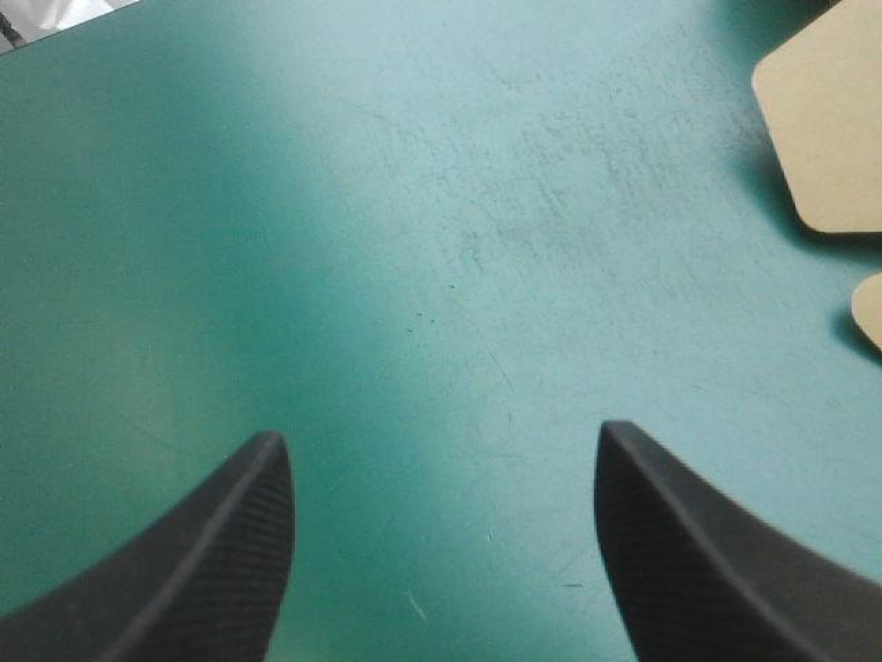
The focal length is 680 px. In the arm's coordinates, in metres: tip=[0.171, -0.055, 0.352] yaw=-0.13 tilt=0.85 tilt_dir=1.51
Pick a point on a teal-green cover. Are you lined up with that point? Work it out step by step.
Teal-green cover: pixel (415, 277)
Spot straight below the gripper: (493, 598)
Error right in the picture ≈ -0.040 m
Error up in the picture ≈ 0.206 m
Picture right, in the arm's axes = (cos(yaw), sin(yaw)) = (cos(-0.13), sin(-0.13)) = (0.992, -0.130)
Picture up, in the arm's axes = (-sin(yaw), cos(yaw)) = (0.130, 0.992)
Move = error right · picture right + error up · picture up = -0.040 · (0.992, -0.130) + 0.206 · (0.130, 0.992) = (-0.013, 0.210) m
Goal = tip + move = (0.171, -0.055) + (-0.013, 0.210) = (0.158, 0.155) m
Length of the move = √((-0.013)² + 0.210²) = 0.210 m
Lined up (within 0.02 m)? 0.210 ≥ 0.02, so no
